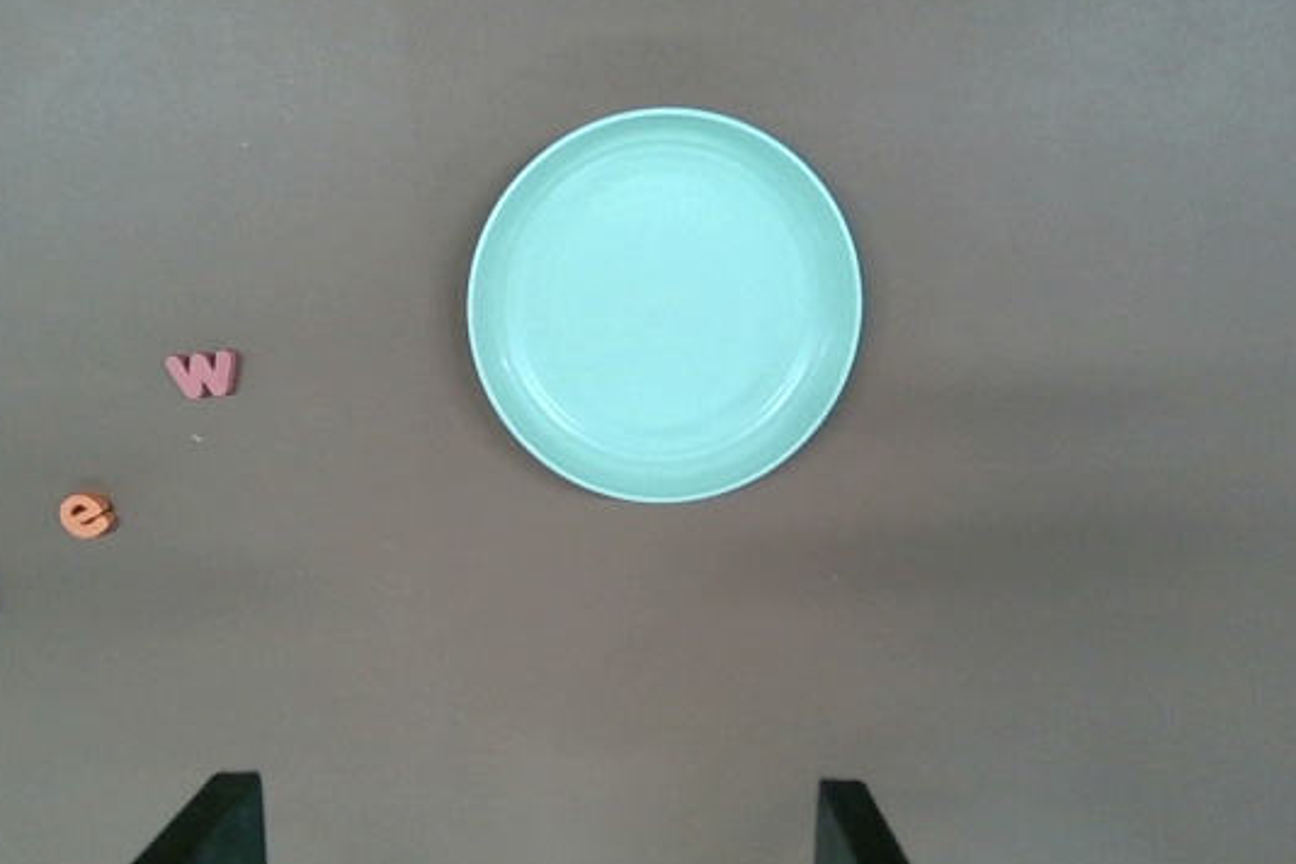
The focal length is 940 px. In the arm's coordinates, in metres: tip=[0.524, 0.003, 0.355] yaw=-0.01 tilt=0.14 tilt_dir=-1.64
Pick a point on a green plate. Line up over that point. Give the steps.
Green plate: at (666, 307)
Where the gripper would land: (588, 404)
Gap right in the image ≈ 0.041 m
Gap up in the image ≈ 0.051 m
Image right, in the arm's axes = (cos(yaw), sin(yaw)) = (cos(-0.01), sin(-0.01)) = (1.000, -0.010)
Image up, in the arm's axes = (-sin(yaw), cos(yaw)) = (0.010, 1.000)
Move = gap right × image right + gap up × image up = 0.041 × (1.000, -0.010) + 0.051 × (0.010, 1.000) = (0.042, 0.051) m
Target = tip + move = (0.524, 0.003) + (0.042, 0.051) = (0.566, 0.054) m
Distance to move = √(0.042² + 0.051²) = 0.066 m
Lined up already (within 0.02 m)? 0.066 ≥ 0.02, so no
